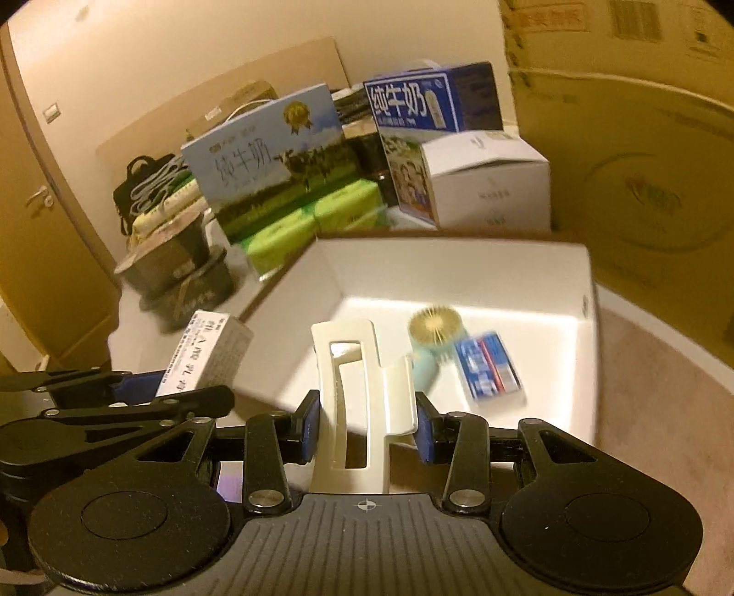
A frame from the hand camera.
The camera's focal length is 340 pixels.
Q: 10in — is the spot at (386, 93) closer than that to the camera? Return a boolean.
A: false
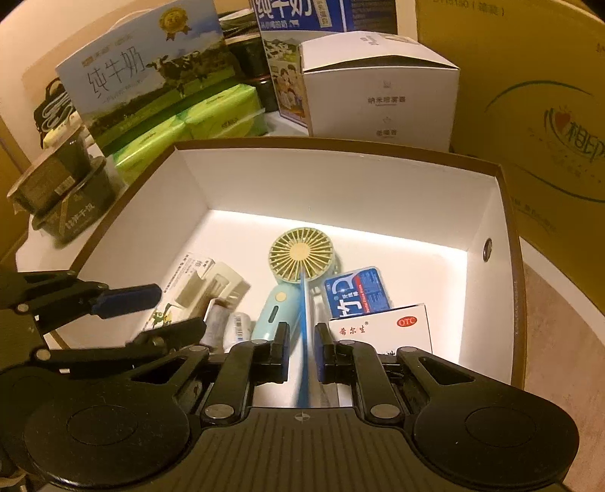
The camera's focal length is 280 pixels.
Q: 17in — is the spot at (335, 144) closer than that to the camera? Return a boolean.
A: true
